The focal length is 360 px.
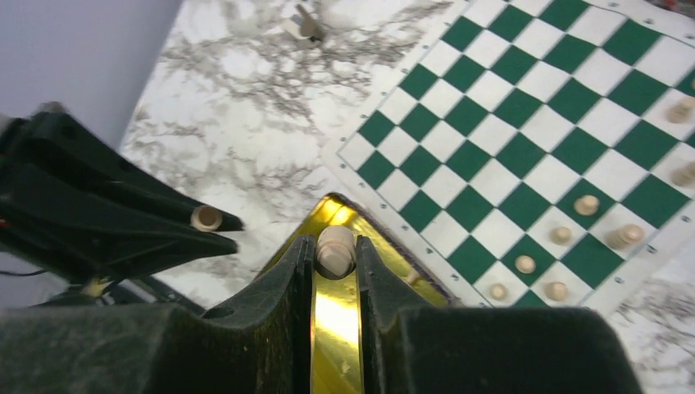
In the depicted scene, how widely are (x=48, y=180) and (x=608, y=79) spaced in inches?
17.77

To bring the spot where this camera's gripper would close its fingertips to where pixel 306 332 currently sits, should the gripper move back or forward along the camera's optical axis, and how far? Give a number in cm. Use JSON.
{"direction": "back", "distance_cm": 4.5}

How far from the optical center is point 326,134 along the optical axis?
0.461m

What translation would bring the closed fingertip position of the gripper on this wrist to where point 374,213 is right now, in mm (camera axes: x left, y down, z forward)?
(-35, -2, 261)

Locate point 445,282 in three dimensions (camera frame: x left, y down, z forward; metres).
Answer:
(-0.098, 0.086, 0.364)

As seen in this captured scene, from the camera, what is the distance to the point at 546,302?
32.5 cm

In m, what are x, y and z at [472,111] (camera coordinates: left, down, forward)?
(-0.136, -0.097, 0.391)

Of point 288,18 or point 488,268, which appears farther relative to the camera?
point 288,18

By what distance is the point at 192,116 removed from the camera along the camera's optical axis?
570mm

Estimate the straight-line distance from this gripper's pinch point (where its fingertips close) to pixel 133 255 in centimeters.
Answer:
15.1

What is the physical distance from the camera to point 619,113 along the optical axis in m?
0.335

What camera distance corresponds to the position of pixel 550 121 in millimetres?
357

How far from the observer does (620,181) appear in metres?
0.323

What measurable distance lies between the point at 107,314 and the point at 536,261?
0.366m

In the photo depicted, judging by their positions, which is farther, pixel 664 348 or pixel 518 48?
pixel 518 48

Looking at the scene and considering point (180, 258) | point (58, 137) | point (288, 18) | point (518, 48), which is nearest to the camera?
point (58, 137)

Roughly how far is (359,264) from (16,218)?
0.177 m

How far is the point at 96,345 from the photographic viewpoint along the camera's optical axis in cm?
3.2

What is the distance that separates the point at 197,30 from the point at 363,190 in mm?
441

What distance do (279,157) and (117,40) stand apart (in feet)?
1.341

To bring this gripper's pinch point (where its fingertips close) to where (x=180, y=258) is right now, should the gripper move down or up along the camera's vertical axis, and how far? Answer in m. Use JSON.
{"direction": "down", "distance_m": 0.021}

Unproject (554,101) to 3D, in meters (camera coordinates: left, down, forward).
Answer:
(-0.209, -0.099, 0.359)

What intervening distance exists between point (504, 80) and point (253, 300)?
38.9cm

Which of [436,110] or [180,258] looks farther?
[436,110]

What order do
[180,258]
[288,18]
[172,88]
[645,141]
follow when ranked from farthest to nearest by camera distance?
[172,88], [288,18], [645,141], [180,258]

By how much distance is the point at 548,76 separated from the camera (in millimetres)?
366

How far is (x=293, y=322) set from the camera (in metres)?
0.086
